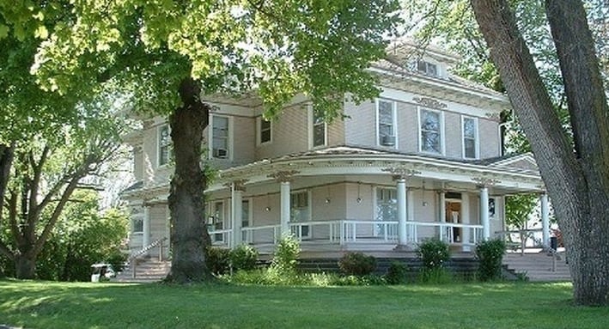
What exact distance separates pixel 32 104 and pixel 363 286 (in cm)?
1002

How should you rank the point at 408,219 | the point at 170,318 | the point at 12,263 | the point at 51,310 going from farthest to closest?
the point at 12,263
the point at 408,219
the point at 51,310
the point at 170,318

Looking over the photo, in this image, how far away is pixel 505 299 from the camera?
15.1 metres

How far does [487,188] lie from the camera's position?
94.6 ft

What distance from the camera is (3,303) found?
16.8 metres

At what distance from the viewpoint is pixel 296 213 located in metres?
29.0

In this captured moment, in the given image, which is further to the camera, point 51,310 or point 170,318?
point 51,310

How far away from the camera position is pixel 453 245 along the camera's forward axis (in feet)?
91.1

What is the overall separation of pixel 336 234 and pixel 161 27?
1497 cm

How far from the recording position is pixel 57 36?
1276 cm

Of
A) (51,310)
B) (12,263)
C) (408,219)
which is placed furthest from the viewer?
(12,263)

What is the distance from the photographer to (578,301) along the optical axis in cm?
1205

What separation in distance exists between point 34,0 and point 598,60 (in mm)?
9348

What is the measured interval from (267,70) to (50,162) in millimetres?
24259

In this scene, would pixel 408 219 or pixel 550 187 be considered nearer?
pixel 550 187

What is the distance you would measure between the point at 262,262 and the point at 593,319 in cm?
1737

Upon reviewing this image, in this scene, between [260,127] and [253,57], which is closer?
[253,57]

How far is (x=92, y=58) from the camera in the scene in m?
17.4

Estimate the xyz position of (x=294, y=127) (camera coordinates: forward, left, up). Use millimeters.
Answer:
(29250, 409, 1466)

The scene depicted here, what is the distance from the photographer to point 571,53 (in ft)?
40.7

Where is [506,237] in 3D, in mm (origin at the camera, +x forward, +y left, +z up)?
(34594, -9476, -3427)

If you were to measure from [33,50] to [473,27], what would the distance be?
15389 mm

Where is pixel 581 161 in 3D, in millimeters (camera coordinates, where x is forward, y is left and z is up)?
(12203, -4594, 43)
